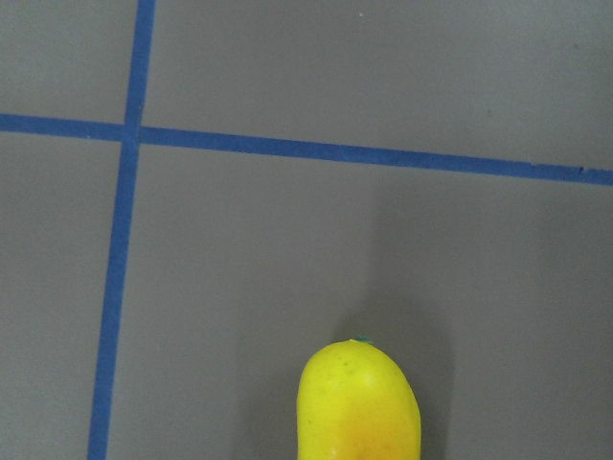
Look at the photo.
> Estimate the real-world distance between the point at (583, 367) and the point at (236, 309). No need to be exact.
Around 205 mm.
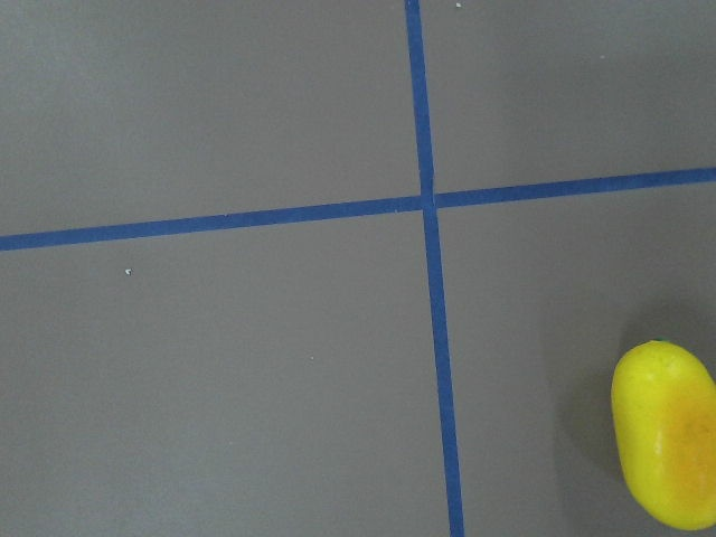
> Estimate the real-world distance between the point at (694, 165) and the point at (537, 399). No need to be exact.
Around 189 mm.
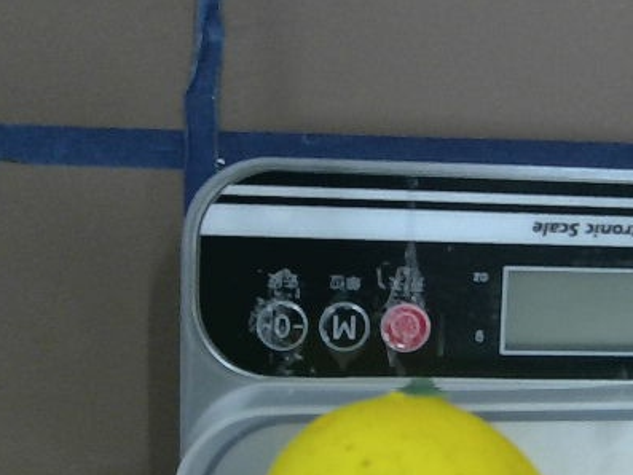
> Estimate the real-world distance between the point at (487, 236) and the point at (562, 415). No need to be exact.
Around 44 mm.
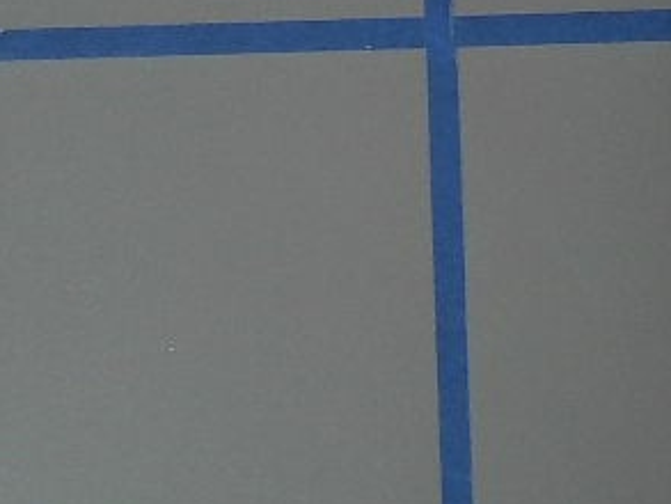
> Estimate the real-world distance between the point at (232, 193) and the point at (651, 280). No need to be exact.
Around 133 mm.
